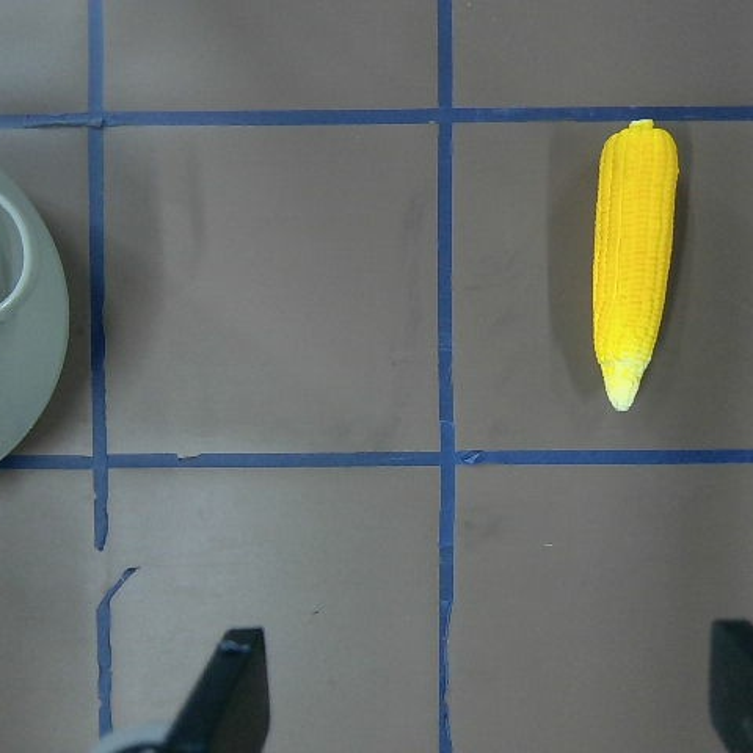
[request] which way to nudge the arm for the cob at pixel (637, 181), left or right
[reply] Right
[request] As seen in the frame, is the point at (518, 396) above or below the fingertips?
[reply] Above
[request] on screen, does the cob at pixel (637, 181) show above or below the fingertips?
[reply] Above
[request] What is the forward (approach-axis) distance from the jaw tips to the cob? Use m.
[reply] 0.316 metres
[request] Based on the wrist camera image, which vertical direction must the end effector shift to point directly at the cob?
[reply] Up
